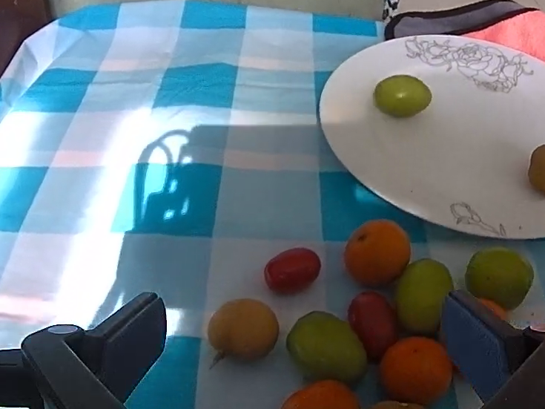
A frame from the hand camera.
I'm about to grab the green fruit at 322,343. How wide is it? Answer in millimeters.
27 millimeters
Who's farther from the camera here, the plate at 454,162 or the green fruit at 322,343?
the plate
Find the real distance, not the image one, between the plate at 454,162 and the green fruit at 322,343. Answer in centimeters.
16.0 centimeters
